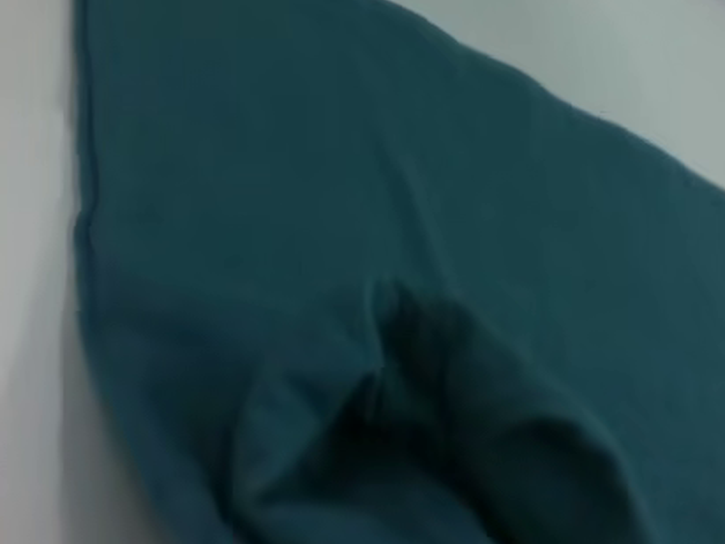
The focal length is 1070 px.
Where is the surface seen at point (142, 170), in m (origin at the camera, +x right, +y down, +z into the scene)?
(-0.065, -0.030, 0.315)

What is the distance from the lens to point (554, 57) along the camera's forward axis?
0.621 meters

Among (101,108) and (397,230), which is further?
(397,230)

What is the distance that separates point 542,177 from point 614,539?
234mm

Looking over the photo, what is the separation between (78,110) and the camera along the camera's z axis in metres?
0.321

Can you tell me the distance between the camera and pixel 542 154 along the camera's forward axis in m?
0.505

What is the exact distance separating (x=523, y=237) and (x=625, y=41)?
34.0cm

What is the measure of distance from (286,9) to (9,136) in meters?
0.175

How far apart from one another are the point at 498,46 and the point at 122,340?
1.191 ft

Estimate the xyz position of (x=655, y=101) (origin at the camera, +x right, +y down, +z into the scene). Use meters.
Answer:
(0.184, -0.108, 0.682)

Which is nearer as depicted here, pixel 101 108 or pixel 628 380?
pixel 101 108

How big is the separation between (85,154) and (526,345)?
16.9 centimetres

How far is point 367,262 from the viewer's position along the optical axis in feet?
1.168

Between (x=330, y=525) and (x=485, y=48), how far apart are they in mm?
359

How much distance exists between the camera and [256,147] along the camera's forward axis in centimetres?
36.0

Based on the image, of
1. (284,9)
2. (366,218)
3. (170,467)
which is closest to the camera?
(170,467)

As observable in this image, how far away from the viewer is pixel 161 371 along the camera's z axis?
0.865ft

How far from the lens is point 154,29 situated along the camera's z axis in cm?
37.0

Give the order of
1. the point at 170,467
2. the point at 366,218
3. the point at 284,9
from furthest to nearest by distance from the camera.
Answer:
1. the point at 284,9
2. the point at 366,218
3. the point at 170,467

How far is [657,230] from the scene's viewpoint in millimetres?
532

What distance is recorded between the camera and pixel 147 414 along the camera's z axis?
0.254 metres

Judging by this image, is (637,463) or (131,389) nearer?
(131,389)

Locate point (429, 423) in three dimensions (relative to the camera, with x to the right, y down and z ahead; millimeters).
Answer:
(18, 41, 298)
